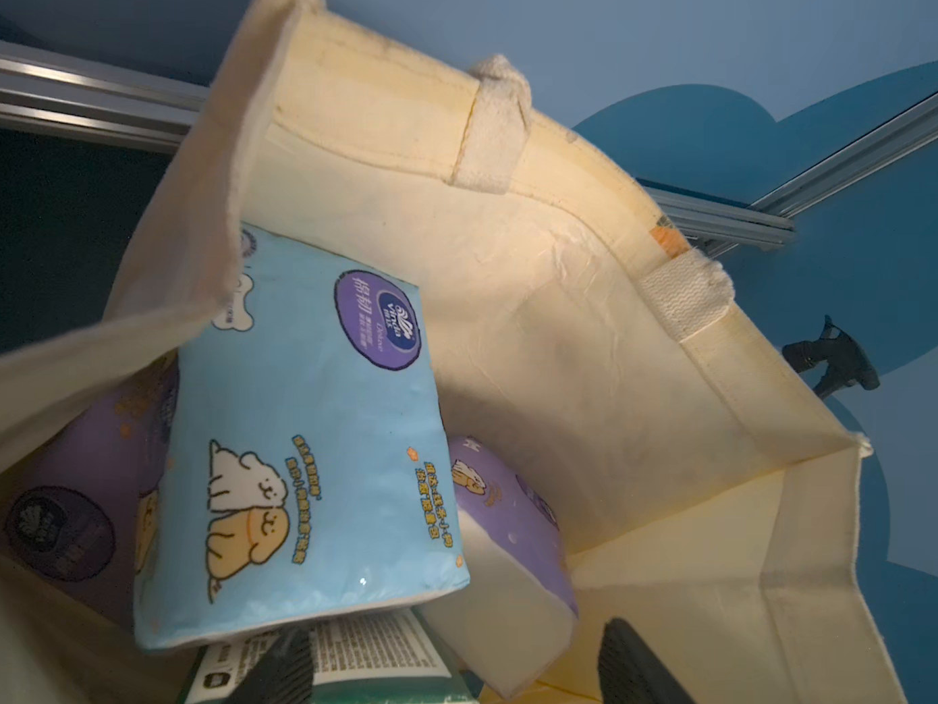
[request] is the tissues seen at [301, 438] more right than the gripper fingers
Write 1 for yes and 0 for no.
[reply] 0
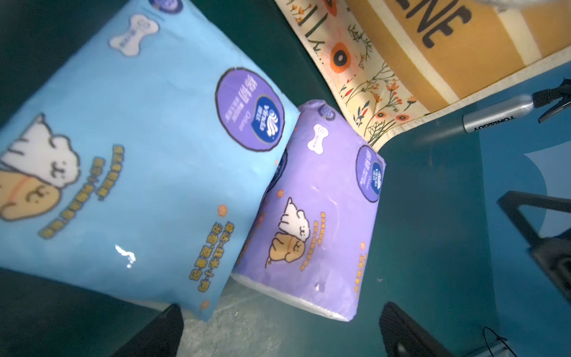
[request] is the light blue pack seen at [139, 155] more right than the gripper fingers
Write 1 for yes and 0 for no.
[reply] 0
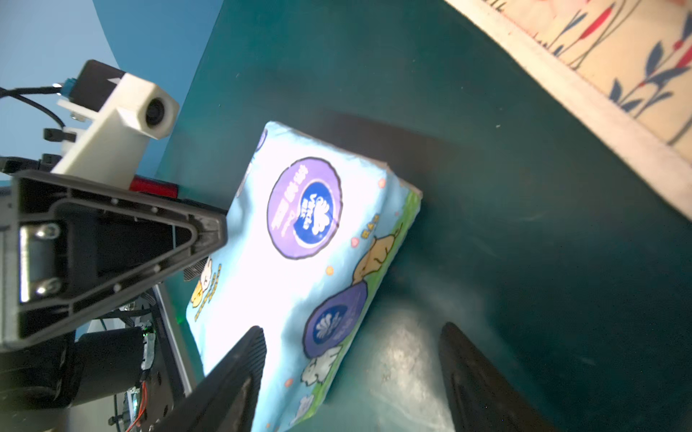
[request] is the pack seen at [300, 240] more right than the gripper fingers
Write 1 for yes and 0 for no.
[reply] 0
